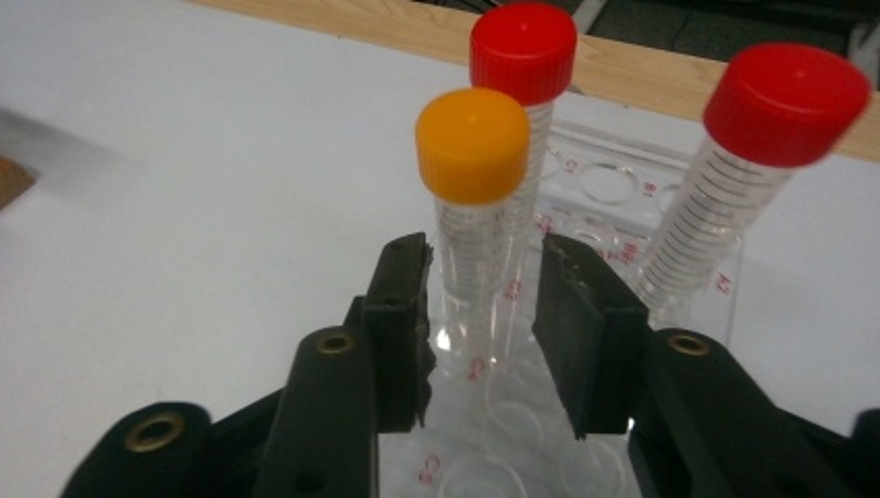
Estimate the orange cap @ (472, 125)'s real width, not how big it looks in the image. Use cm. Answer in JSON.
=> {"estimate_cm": 1.9}
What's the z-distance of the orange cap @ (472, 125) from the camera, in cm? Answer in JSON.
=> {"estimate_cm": 7.9}
